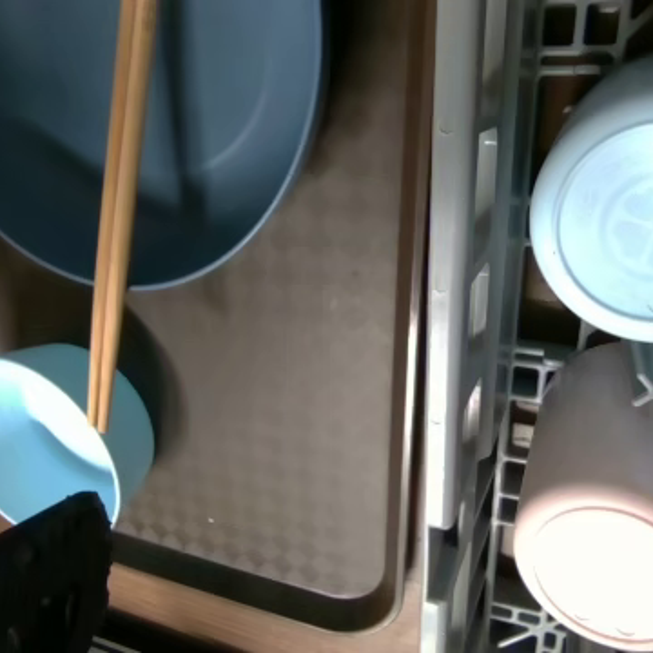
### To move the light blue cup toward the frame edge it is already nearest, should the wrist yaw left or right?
right

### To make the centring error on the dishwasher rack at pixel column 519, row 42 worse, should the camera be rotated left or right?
left

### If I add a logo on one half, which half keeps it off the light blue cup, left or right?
right

